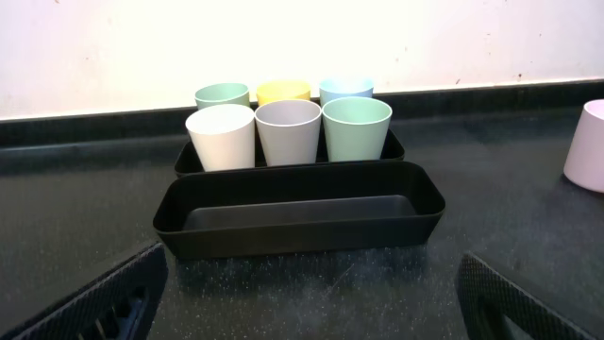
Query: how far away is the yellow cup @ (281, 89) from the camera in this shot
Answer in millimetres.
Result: 421mm.
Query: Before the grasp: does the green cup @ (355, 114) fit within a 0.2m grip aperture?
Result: Yes.
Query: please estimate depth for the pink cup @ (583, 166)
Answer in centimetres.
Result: 33.1cm.
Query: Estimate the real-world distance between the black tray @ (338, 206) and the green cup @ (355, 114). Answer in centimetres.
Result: 10.9cm.
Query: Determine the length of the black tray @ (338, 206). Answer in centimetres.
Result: 26.0cm.
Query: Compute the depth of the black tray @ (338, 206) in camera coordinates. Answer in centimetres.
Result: 33.1cm.
